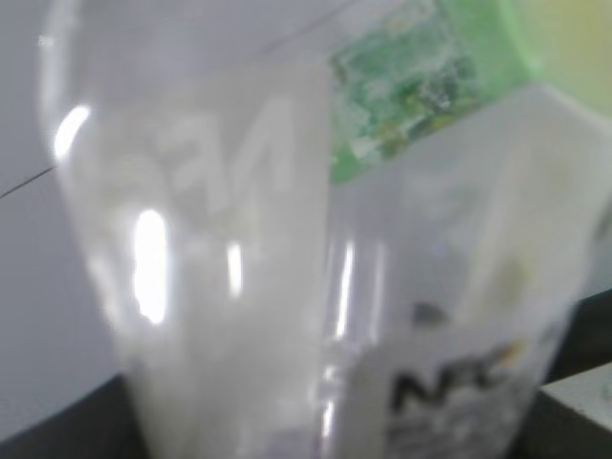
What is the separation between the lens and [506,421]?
0.071 m

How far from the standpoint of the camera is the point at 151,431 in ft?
0.233

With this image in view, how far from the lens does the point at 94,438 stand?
0.065 m

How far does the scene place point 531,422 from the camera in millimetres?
70

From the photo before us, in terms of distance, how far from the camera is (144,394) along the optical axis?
0.078 meters

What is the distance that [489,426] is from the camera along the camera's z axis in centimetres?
7.4

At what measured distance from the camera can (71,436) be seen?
0.213 feet

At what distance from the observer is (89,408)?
0.241 ft
